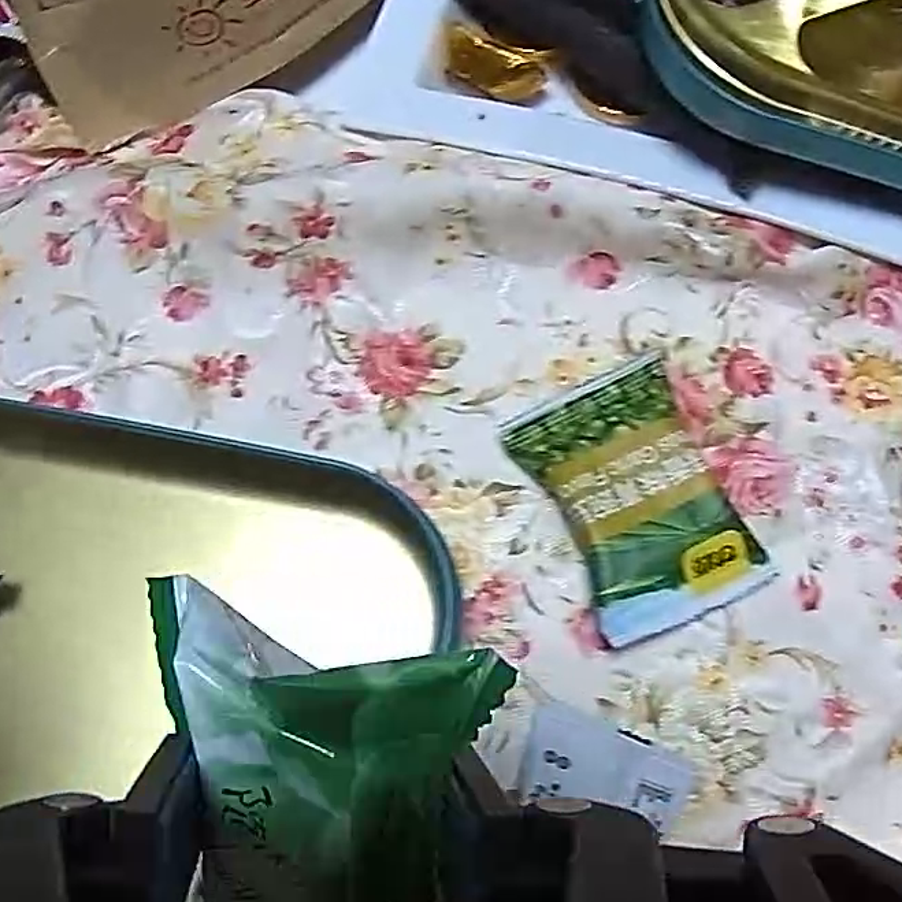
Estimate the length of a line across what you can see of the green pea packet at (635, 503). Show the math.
Actual span ≈ 7.3 cm
Endpoints: (575, 389), (697, 619)
Apparent span = √((697 - 575)² + (619 - 389)²) = 260 px
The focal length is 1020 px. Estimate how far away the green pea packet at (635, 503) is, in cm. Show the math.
Depth = focal length · actual span / apparent span = 1020 · 7.3 / 260 = 28.6 cm
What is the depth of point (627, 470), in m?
0.27
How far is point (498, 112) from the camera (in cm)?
29.8
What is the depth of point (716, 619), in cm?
26.6
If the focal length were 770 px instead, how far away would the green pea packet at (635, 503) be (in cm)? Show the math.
Depth = focal length · actual span / apparent span = 770 · 7.3 / 260 = 21.6 cm
